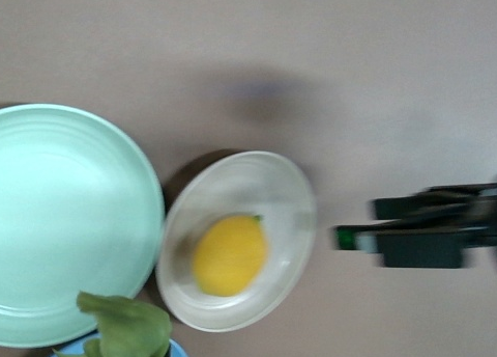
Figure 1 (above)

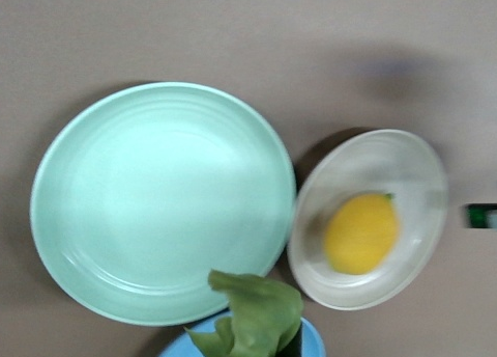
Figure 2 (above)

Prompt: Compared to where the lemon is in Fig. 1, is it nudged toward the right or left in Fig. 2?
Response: right

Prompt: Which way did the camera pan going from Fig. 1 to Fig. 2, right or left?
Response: left

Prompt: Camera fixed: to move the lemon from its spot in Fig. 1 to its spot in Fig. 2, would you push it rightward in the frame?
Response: yes

